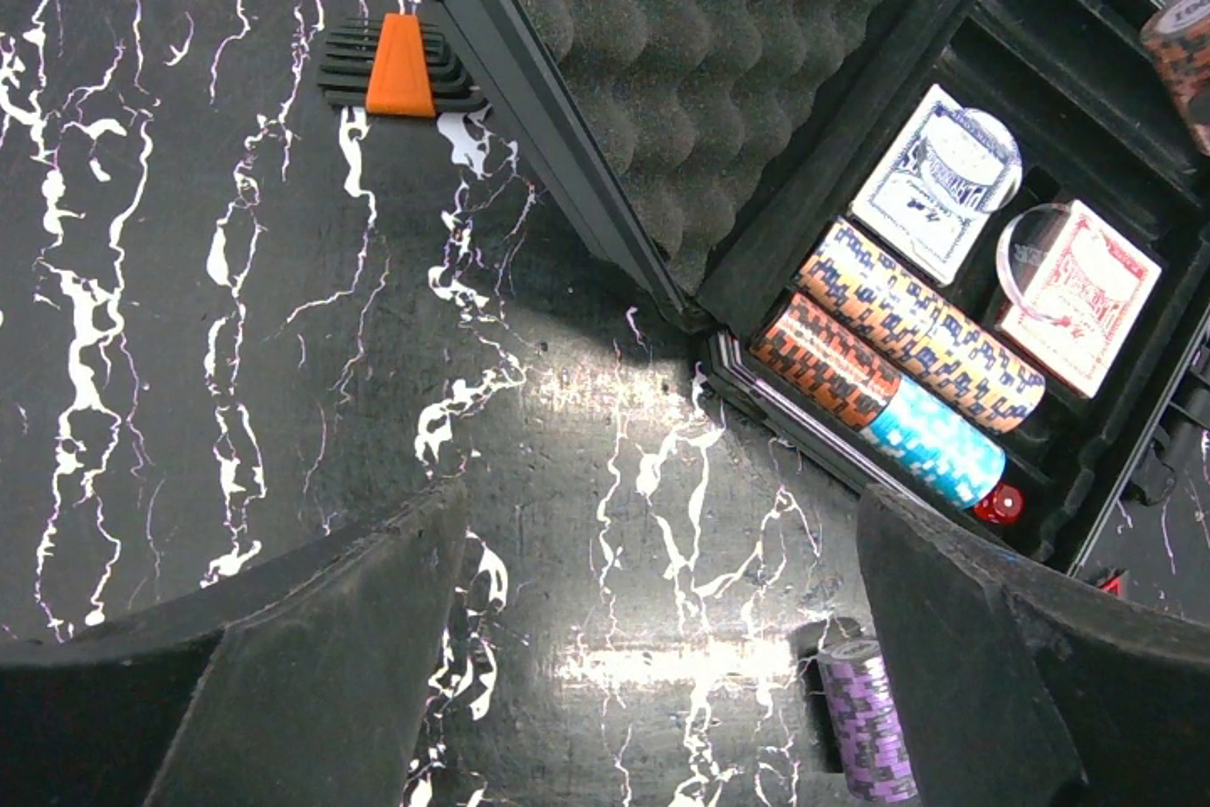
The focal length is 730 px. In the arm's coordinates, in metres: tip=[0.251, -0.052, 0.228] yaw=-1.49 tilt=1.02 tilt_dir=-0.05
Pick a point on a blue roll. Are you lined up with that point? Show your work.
Blue roll: pixel (952, 458)
Spot straight below the gripper: (571, 500)
Gap right in the image ≈ 0.178 m
Gap up in the image ≈ 0.020 m
Image right, in the arm's axes = (cos(yaw), sin(yaw)) = (cos(-1.49), sin(-1.49)) = (0.081, -0.997)
Image up, in the arm's axes = (-sin(yaw), cos(yaw)) = (0.997, 0.081)
Move = gap right × image right + gap up × image up = 0.178 × (0.081, -0.997) + 0.020 × (0.997, 0.081) = (0.034, -0.176) m
New position = tip + move = (0.251, -0.052) + (0.034, -0.176) = (0.285, -0.228) m
Distance to move = √(0.034² + (-0.176)²) = 0.179 m
Lined up (within 0.02 m)? 0.179 ≥ 0.02, so no
